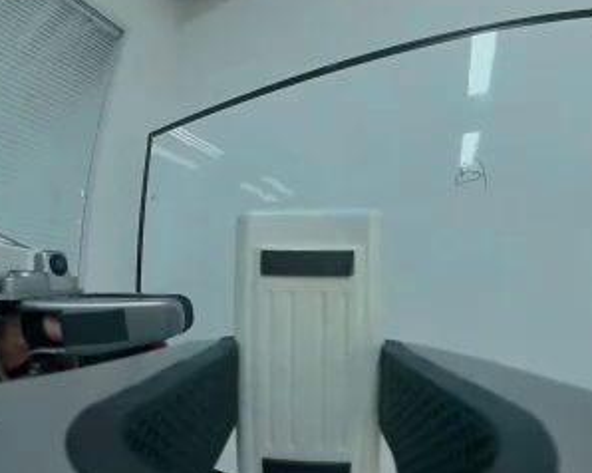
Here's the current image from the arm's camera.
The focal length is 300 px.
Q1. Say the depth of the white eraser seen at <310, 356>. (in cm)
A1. The depth is 11.4 centimeters.

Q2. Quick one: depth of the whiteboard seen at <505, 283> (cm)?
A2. The whiteboard seen at <505, 283> sits about 42.8 centimeters away.

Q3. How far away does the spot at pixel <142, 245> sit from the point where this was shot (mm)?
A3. Looks like 819 millimeters.

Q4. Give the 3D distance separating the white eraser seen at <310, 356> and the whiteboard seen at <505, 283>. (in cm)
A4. 45.7 centimeters

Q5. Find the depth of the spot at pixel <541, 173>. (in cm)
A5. Its depth is about 40.8 centimeters.

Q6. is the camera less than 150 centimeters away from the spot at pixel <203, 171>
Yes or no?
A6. Yes.

